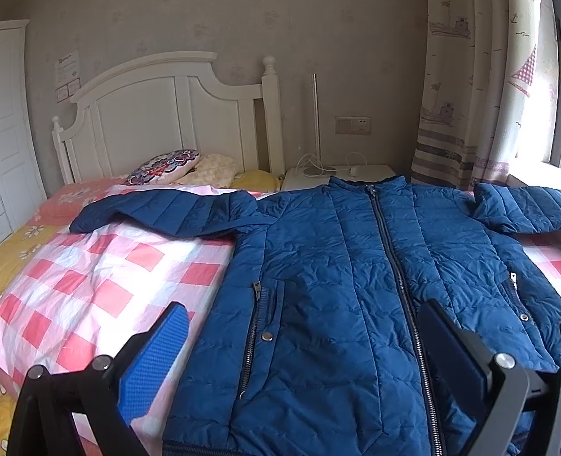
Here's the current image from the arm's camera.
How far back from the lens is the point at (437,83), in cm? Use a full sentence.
The range from the camera to the point at (437,83) is 90.5 centimeters.
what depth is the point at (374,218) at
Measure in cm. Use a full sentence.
The distance between the lens and the point at (374,218) is 55.4 centimeters.
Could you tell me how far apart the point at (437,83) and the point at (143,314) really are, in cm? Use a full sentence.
The direct distance between the point at (437,83) and the point at (143,314) works out to 124.6 centimeters.
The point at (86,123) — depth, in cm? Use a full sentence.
Measured from the camera, the point at (86,123) is 127.9 centimeters away.
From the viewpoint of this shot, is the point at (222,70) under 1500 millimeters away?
yes
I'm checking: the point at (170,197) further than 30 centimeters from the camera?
yes
